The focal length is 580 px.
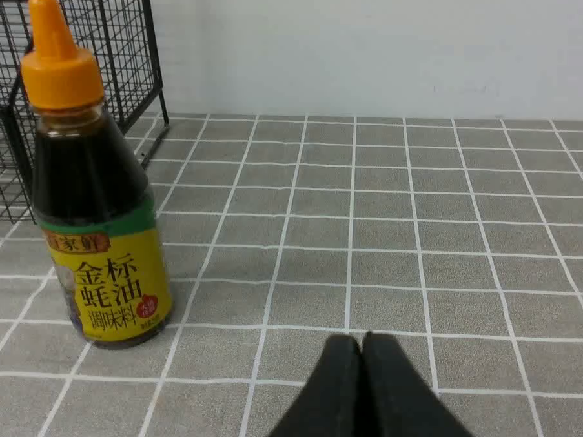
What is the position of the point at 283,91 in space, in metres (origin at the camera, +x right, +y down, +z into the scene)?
(-0.007, -0.124, 0.572)

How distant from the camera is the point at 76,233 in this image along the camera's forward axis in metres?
0.291

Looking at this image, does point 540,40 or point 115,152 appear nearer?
point 115,152

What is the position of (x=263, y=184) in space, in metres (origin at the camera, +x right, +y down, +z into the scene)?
(-0.022, -0.027, 0.477)

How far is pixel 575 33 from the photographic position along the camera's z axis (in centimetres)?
51.5

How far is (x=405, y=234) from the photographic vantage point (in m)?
0.422

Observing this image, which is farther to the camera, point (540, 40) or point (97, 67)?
point (540, 40)

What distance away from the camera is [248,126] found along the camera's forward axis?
0.559 meters

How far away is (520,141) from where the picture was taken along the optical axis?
531 mm

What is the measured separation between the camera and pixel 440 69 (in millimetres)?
547

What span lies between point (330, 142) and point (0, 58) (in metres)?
0.335

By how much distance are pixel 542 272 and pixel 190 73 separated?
0.366 meters

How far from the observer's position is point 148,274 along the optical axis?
1.056 ft

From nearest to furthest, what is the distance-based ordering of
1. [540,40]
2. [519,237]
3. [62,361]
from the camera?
[62,361], [519,237], [540,40]

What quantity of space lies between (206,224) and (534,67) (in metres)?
0.342

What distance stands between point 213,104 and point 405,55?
19.2cm

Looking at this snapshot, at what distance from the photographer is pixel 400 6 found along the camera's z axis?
1.677 feet

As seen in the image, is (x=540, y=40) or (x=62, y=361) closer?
(x=62, y=361)

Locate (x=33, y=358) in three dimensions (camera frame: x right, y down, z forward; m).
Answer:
(-0.144, 0.078, 0.339)

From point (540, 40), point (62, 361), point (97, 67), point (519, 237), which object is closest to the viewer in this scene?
point (97, 67)

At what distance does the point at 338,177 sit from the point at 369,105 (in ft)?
0.411

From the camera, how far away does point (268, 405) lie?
0.308 m

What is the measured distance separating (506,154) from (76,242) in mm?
376
